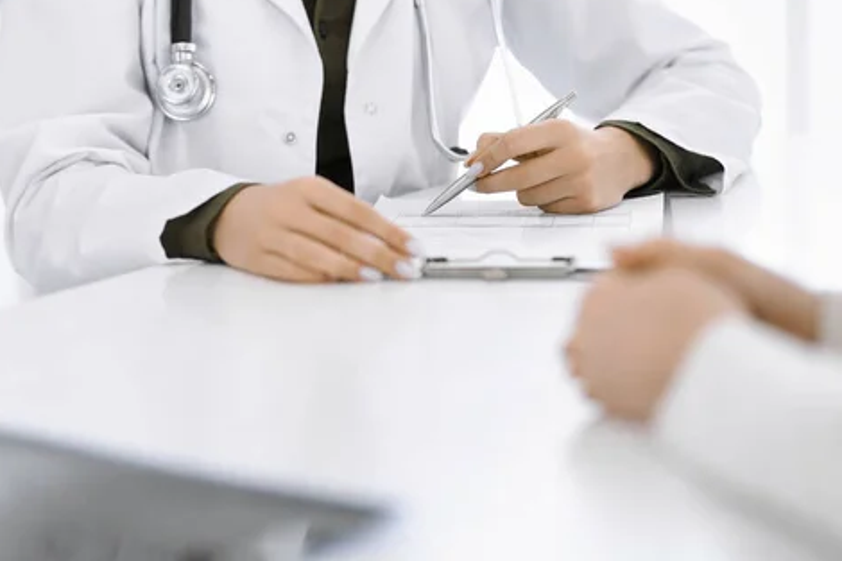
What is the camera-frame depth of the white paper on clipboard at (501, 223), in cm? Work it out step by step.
Edges: (374, 206), (664, 214)
True span across the line of sight ≈ 18.2 cm
Span in the image = sqrt((664 - 374)^2 + (214 - 206)^2) = 290 px
Focal length ≈ 2360 px
Depth = focal length * true span / span in the image = 2360 * 18.2 / 290 = 148.1 cm
